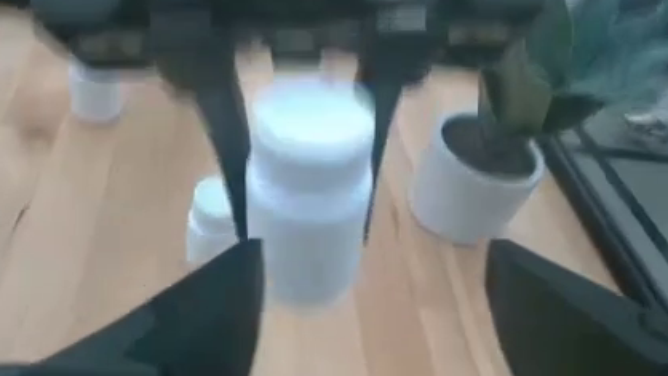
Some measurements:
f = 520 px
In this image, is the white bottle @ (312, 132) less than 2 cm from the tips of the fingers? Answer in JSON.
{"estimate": false}
